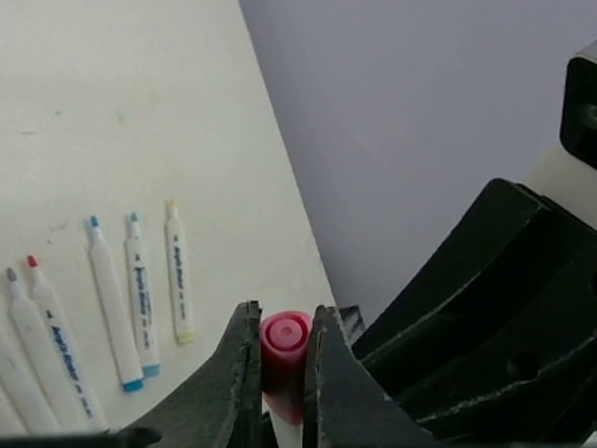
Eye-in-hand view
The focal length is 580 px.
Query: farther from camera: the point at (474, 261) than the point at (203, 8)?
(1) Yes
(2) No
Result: (2)
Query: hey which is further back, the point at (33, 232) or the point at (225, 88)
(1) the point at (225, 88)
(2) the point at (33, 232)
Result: (1)
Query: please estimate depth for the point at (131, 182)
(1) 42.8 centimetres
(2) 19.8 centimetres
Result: (1)
